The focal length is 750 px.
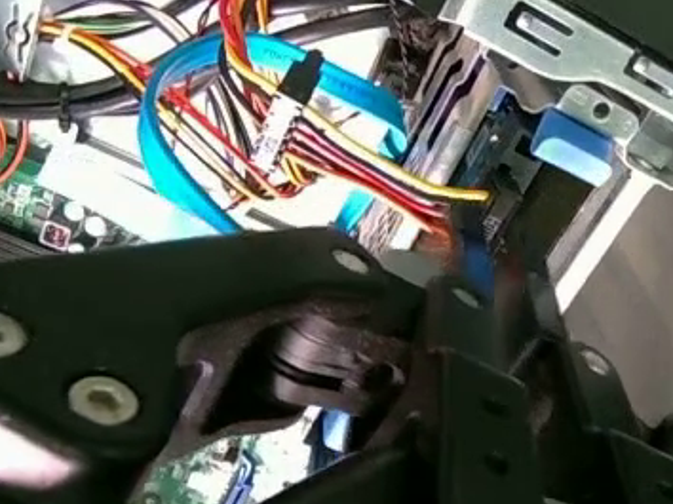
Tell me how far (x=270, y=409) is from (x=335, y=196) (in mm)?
222

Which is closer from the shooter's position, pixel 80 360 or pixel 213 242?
pixel 80 360

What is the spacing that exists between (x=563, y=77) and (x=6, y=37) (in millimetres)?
188

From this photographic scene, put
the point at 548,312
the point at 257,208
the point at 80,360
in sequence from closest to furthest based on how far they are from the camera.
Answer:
the point at 80,360, the point at 548,312, the point at 257,208

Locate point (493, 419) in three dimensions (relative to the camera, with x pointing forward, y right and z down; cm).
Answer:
(8.8, 1.9, 2.0)

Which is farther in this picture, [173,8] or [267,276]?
[173,8]

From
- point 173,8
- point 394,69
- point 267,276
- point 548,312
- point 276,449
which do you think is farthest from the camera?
point 276,449

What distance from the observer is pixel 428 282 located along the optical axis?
0.412 feet

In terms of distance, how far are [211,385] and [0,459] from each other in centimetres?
3.2

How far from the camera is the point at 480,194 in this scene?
15.9 centimetres

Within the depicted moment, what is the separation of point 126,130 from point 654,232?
212 mm

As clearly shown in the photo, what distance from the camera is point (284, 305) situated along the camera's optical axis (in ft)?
0.326

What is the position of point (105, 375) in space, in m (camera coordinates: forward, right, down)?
(0.075, -0.022, 0.012)

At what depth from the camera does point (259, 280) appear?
0.100 meters

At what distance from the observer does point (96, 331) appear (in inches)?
3.13

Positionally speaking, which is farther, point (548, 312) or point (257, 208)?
point (257, 208)

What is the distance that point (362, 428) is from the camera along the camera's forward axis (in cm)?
11.4

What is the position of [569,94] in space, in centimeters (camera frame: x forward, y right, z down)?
(14.7, 4.6, -3.1)

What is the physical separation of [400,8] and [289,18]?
0.108 feet

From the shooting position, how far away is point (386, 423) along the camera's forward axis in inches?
4.16

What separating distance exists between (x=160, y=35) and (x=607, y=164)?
0.668 feet

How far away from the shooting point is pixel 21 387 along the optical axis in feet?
0.229

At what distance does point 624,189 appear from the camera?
16.0cm
